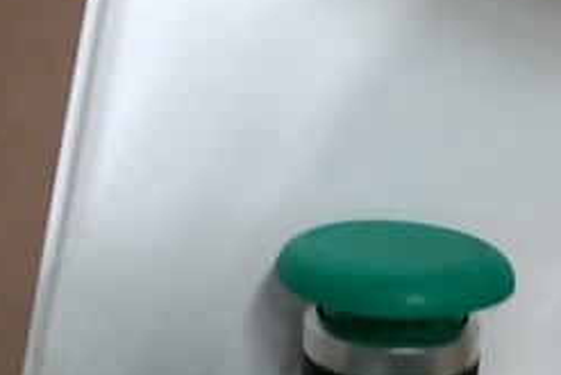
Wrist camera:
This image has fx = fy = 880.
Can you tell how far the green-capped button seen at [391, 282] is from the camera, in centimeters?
Approximately 13.5 cm.
